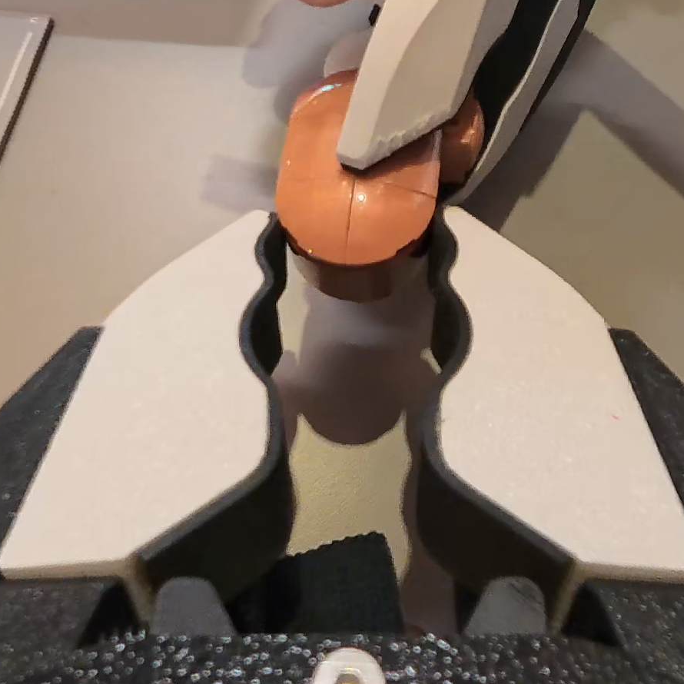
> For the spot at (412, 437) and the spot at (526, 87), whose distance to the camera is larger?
The spot at (412, 437), by depth.
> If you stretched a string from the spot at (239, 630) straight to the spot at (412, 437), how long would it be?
approx 2.5 in
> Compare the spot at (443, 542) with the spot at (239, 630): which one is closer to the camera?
The spot at (443, 542) is the nearer one.
